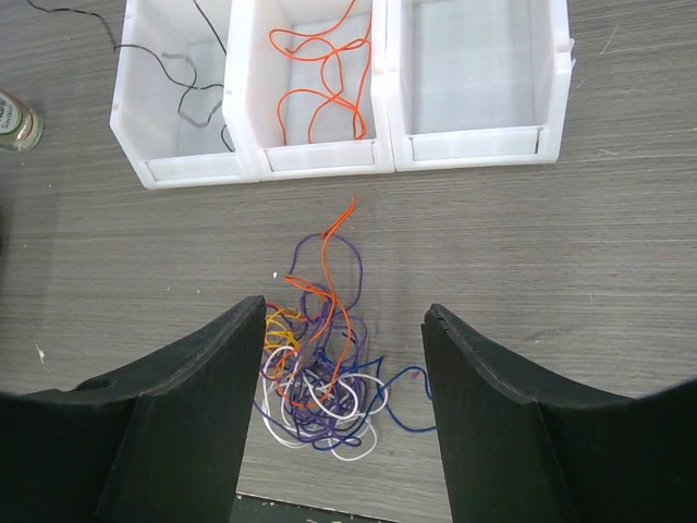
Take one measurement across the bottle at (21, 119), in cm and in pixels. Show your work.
True size ≈ 5.6 cm
Opposite edges: (21, 101), (21, 151)
Apparent size = 151 - 101 = 50 px
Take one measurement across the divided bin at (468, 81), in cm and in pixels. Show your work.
True size ≈ 36.2 cm
Opposite edges: (114, 93), (567, 93)
Apparent size = 567 - 114 = 453 px
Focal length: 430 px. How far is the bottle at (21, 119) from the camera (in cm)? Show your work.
Distance from the camera = focal length × true size / apparent size = 430 × 5.6 / 50 = 48.2 cm
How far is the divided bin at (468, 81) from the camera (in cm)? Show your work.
Distance from the camera = focal length × true size / apparent size = 430 × 36.2 / 453 = 34.4 cm
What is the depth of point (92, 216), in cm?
45.7
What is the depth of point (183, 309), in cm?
40.7
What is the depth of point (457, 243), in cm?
34.8
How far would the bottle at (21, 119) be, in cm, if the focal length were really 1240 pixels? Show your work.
Distance from the camera = focal length × true size / apparent size = 1240 × 5.6 / 50 = 138.9 cm
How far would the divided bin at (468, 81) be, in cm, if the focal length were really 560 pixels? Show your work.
Distance from the camera = focal length × true size / apparent size = 560 × 36.2 / 453 = 44.8 cm
